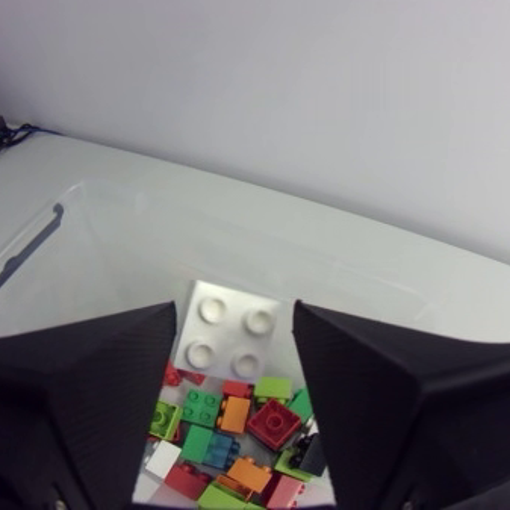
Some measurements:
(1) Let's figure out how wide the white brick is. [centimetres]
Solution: roughly 3.3 cm
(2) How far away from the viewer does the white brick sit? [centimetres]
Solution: roughly 12.2 cm
